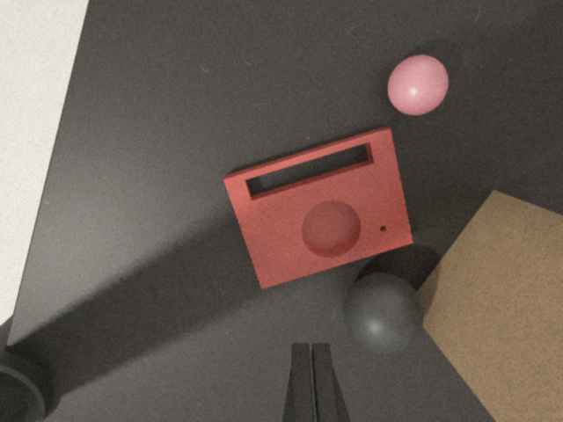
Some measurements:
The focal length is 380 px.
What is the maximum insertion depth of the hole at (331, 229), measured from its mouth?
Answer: approx. 1.2 cm
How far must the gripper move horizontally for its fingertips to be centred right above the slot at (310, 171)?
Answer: approx. 4.0 cm
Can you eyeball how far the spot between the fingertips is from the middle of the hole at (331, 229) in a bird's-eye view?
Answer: approx. 5.4 cm
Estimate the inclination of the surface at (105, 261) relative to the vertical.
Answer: approx. 90°
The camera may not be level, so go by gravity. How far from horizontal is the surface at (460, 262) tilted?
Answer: approx. 90°
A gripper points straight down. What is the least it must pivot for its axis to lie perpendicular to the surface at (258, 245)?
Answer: approx. 0°
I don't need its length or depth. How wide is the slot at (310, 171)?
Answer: approx. 1.8 cm
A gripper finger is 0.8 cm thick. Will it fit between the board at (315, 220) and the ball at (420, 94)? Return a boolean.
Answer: true
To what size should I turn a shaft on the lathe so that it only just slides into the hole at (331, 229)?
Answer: approx. 5.1 cm
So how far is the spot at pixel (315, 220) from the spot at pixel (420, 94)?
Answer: approx. 12.8 cm
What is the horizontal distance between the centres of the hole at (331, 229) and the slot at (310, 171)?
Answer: approx. 5.3 cm
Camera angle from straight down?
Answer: approx. 17°
